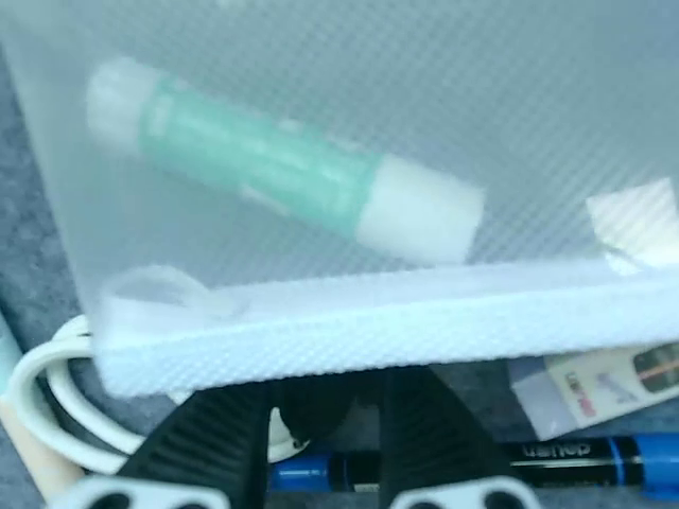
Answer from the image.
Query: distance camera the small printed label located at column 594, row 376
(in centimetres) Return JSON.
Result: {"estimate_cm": 9.8}
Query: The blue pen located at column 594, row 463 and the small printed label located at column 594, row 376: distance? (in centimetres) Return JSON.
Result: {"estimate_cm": 2.7}
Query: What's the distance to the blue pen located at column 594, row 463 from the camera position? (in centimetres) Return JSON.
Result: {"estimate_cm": 11.0}
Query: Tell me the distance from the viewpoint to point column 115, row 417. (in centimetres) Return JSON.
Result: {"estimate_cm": 14.4}
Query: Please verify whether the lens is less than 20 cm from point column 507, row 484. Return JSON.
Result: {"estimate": true}
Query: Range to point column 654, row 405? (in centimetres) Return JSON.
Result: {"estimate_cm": 11.2}
